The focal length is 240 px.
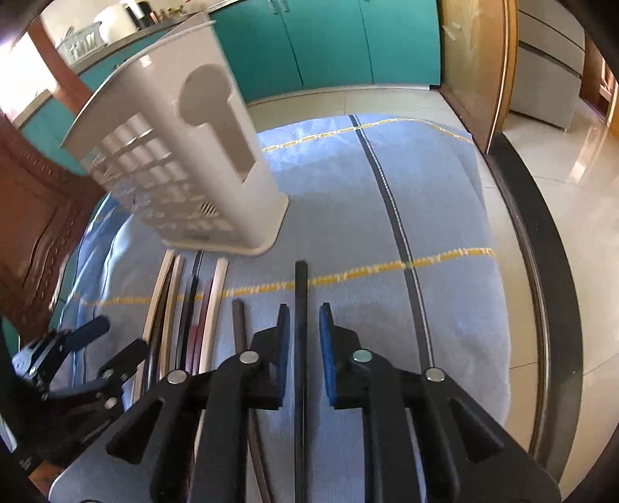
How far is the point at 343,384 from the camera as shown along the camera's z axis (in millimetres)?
69

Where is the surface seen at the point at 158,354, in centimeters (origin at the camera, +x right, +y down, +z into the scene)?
(-12.3, 8.5, 15.7)

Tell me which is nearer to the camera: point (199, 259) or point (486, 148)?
point (199, 259)

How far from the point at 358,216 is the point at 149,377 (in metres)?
0.214

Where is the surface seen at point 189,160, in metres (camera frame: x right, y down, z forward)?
(-0.059, -0.046, 0.104)

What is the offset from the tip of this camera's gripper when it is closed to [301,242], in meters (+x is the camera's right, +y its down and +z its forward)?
(-0.004, -0.044, 0.046)

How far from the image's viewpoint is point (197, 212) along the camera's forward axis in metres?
0.146

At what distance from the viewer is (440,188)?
0.164 meters

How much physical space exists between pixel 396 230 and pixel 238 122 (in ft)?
0.416

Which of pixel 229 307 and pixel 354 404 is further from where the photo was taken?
pixel 229 307

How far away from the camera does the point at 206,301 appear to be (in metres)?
0.169

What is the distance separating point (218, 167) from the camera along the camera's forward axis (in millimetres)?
120

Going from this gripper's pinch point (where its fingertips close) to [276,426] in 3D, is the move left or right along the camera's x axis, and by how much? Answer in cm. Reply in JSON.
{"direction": "left", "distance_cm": 1.9}

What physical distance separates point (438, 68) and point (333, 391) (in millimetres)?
1600

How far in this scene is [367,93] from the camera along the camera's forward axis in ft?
3.746

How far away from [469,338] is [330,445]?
3.90 inches

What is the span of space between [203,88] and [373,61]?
141.6cm

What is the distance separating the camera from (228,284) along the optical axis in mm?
174

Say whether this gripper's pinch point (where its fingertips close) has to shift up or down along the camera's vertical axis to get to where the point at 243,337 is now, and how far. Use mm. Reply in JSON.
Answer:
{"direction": "down", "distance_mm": 20}

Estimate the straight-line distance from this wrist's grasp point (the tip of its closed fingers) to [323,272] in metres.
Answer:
0.037

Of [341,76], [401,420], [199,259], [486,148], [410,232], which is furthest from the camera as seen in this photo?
[341,76]

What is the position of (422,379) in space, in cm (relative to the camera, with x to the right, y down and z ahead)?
(3.8, 4.2, 6.4)

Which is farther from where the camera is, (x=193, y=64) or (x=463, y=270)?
(x=463, y=270)

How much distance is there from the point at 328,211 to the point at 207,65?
135mm

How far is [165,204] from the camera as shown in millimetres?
146

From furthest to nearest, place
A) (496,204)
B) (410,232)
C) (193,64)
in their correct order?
(496,204), (410,232), (193,64)

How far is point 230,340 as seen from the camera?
5.91 inches
